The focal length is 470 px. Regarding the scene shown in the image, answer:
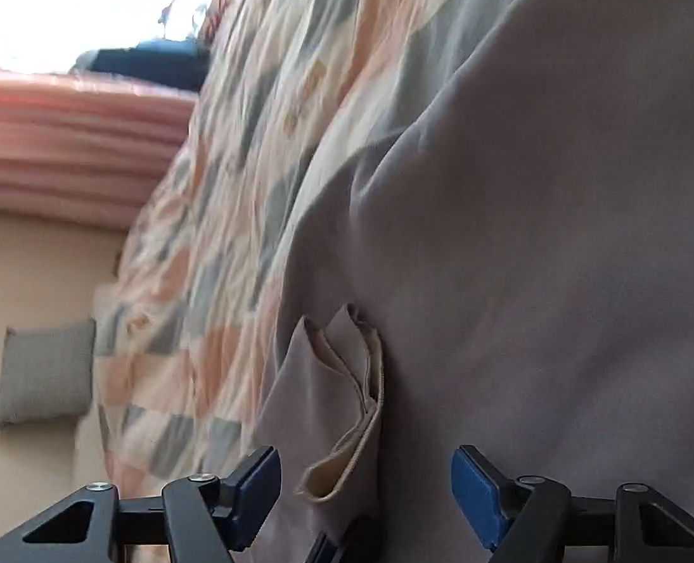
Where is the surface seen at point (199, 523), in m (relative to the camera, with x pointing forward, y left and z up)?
(0.071, 0.026, -0.041)

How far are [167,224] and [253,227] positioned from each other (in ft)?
2.267

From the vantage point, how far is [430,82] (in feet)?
0.831

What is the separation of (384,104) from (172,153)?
1.854 m

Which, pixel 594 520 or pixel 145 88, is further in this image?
pixel 145 88

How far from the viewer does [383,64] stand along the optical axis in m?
0.327

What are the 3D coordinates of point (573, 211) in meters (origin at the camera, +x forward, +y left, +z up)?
(0.130, -0.067, 0.023)

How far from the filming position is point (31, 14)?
6.266 feet

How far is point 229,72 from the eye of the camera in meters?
0.933

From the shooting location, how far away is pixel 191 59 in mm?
2107

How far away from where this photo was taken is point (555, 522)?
0.069 m

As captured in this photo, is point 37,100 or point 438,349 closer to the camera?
point 438,349

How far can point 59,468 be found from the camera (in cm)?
134.9

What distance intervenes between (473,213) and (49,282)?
2218 millimetres

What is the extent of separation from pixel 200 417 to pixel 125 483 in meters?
0.342

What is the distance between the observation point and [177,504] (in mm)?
78

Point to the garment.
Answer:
[345,403]
